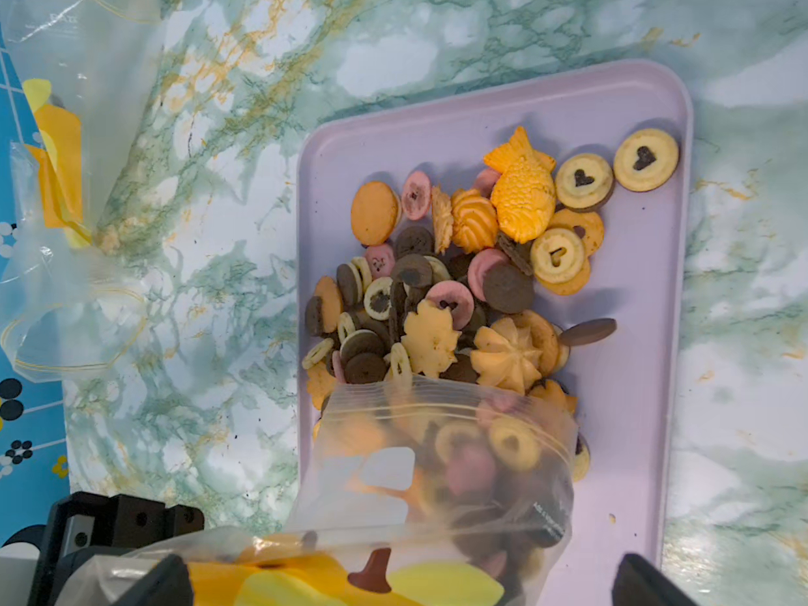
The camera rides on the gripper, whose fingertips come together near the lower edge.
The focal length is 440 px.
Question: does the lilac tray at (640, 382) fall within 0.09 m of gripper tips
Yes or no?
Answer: no

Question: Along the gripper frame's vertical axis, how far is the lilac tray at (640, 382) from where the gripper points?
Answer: down by 0.047 m

